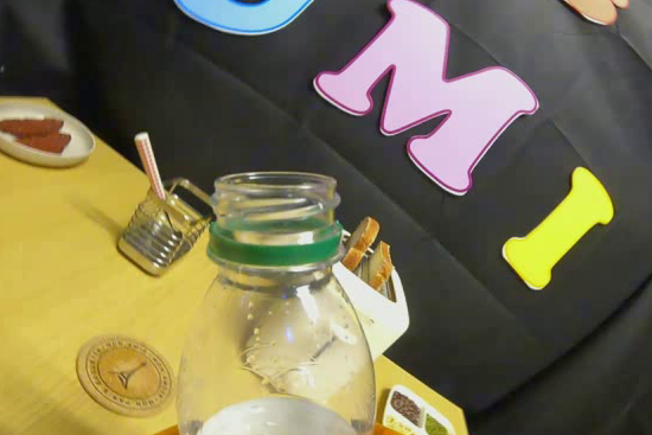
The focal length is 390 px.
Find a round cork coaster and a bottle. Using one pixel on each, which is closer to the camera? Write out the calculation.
Round cork coaster: at (123, 371), depth ≈ 30.6 cm
Bottle: at (276, 368), depth ≈ 9.0 cm
Comparison: 9.0 < 30.6
Answer: bottle
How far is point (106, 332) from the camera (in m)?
0.339
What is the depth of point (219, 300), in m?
0.096
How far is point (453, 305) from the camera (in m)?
0.753
